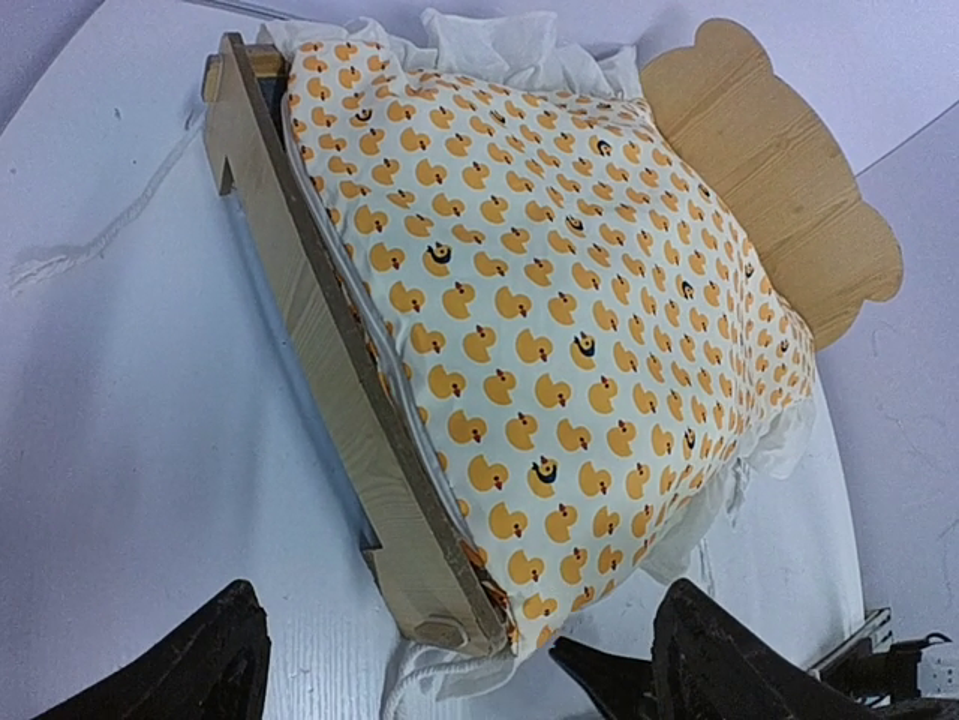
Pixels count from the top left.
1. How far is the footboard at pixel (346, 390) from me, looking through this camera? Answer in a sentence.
The z-distance from the camera to the footboard at pixel (346, 390) is 22.6 centimeters.
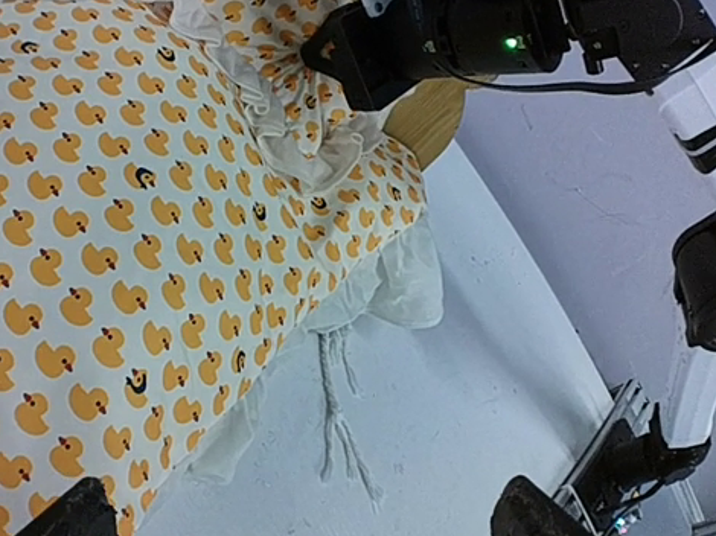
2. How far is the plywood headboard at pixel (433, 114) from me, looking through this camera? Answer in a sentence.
The z-distance from the camera to the plywood headboard at pixel (433, 114) is 45.6 centimeters.
